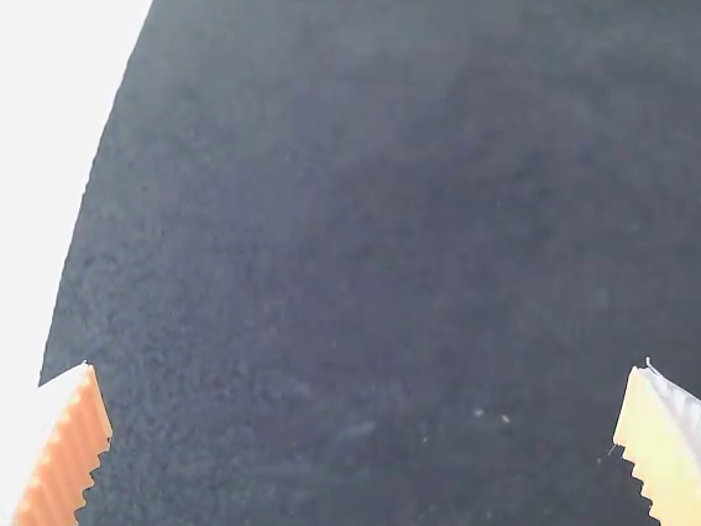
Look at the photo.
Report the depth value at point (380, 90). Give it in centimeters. Looks like 56.1cm.
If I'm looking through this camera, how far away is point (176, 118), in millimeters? The camera is 558mm from point (176, 118).
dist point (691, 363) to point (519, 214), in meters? About 0.163m.
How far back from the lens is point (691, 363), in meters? 0.390m.
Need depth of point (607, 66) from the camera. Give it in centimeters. Approximately 57.2cm.
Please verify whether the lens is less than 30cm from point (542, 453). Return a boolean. False
